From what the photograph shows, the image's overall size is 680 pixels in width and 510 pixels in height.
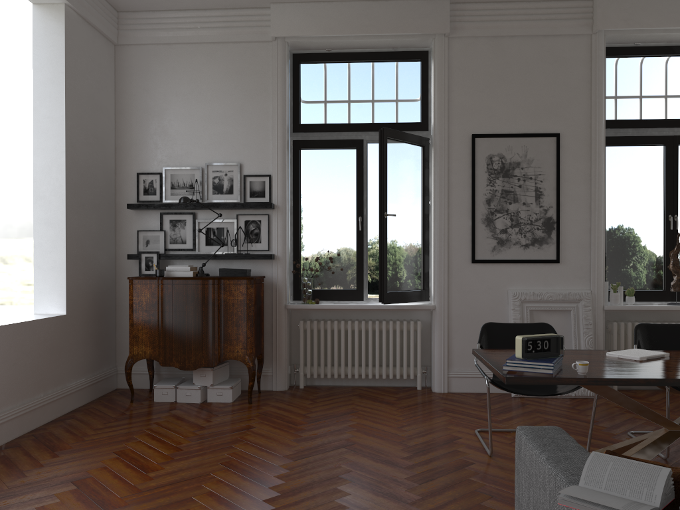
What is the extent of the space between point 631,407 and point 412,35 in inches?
169

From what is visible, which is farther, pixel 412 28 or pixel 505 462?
pixel 412 28

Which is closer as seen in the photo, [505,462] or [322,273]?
[505,462]

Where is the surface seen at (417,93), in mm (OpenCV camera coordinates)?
(836, -1880, 6364)

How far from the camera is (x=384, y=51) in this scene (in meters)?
6.36

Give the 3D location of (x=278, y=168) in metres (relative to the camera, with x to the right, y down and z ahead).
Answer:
(-0.64, -1.04, 6.14)

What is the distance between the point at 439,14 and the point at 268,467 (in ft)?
15.1

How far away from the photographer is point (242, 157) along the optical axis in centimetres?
619

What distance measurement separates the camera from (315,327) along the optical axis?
6275mm

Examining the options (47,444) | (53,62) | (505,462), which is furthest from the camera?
(53,62)

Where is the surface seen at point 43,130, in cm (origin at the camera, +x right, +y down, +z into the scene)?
(-265, -123, 526)

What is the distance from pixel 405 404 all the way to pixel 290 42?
3875 millimetres

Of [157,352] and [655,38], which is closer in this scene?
[157,352]

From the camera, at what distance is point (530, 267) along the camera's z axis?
6031mm

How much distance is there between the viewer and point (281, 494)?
11.2 feet

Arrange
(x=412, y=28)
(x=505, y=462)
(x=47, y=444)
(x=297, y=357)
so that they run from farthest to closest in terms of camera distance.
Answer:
(x=297, y=357) > (x=412, y=28) > (x=47, y=444) > (x=505, y=462)

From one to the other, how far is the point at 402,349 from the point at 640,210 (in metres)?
2.92

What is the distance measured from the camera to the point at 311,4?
19.6 feet

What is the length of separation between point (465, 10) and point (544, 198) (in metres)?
2.07

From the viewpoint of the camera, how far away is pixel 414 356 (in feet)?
21.3

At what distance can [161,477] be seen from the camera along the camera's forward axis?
12.1 ft

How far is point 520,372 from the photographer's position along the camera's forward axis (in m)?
3.15

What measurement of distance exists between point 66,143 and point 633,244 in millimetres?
5717
